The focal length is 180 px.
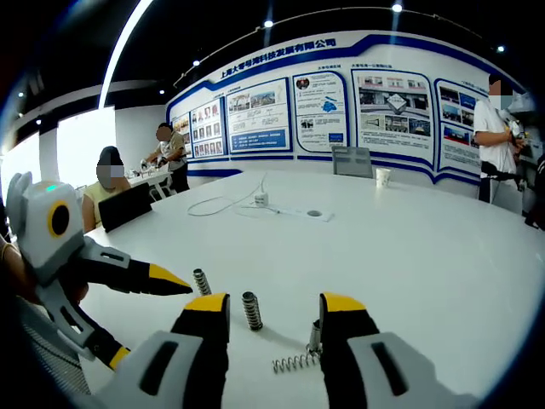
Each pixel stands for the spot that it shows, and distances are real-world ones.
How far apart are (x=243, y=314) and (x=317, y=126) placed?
2216 mm

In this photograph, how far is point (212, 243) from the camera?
14.30 inches

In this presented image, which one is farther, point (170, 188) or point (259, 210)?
point (170, 188)

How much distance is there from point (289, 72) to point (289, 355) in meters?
2.627

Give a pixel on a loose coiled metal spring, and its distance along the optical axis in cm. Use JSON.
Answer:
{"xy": [294, 362], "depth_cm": 12.8}

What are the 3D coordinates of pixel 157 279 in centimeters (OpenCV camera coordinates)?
(-11.1, 6.4, 13.2)

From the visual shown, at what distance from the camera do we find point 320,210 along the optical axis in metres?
0.493

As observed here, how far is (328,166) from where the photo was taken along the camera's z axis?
6.999 feet

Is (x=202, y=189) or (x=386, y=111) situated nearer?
(x=202, y=189)

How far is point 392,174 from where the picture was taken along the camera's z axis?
1718mm

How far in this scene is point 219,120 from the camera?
2768 millimetres

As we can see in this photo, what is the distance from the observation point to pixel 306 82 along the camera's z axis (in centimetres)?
181.0

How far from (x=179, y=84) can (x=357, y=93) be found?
12.724 ft

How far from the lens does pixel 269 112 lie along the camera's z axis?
7.389 ft

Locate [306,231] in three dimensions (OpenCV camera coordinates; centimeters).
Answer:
(6.7, 4.5, 39.0)

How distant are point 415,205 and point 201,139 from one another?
3631 mm

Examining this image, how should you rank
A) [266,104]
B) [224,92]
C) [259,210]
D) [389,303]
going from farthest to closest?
[224,92] > [266,104] > [259,210] > [389,303]

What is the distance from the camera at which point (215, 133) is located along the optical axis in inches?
115.55
